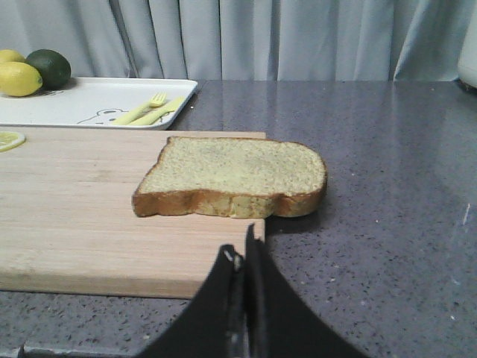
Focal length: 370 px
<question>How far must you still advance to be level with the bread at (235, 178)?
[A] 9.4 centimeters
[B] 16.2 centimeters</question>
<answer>[B]</answer>
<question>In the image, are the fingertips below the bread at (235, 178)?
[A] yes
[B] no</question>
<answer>[A]</answer>
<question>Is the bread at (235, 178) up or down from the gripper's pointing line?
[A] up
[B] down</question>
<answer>[B]</answer>
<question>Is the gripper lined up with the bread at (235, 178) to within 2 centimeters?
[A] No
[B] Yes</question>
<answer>[A]</answer>
